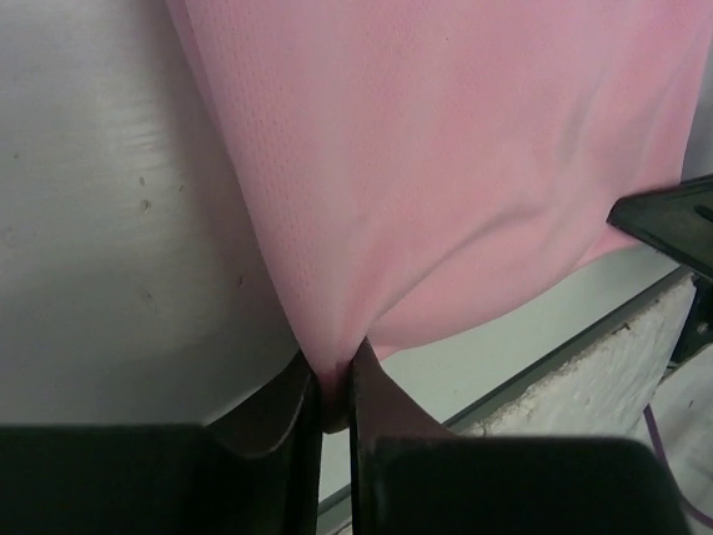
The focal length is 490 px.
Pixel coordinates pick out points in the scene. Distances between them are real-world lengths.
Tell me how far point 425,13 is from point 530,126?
59 mm

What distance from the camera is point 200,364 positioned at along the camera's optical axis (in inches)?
5.10

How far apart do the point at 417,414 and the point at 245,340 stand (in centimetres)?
6.4

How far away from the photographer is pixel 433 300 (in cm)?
16.2

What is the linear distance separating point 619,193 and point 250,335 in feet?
0.59

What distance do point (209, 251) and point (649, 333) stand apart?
30.3cm

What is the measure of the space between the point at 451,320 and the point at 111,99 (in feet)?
0.40

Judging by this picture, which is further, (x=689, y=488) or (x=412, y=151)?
(x=689, y=488)

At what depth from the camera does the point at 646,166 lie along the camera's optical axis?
217 mm

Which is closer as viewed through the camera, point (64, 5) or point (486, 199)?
point (64, 5)

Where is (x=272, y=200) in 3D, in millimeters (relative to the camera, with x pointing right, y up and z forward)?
(-19, 15, 111)

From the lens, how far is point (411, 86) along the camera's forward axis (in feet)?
0.43

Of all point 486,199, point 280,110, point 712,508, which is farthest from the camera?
point 712,508

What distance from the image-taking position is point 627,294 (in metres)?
0.29

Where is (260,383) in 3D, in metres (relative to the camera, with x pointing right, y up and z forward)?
(-0.029, -0.035, 0.144)

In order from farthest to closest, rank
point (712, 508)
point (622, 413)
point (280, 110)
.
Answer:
point (712, 508)
point (622, 413)
point (280, 110)

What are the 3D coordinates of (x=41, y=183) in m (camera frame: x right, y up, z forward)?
(-0.060, 0.016, 0.093)

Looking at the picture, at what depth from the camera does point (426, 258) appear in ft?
0.49

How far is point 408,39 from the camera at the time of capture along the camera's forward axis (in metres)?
0.13

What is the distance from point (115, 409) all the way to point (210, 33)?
0.09m

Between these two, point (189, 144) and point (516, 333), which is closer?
point (189, 144)

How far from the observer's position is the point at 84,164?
0.10m

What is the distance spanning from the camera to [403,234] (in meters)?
0.14
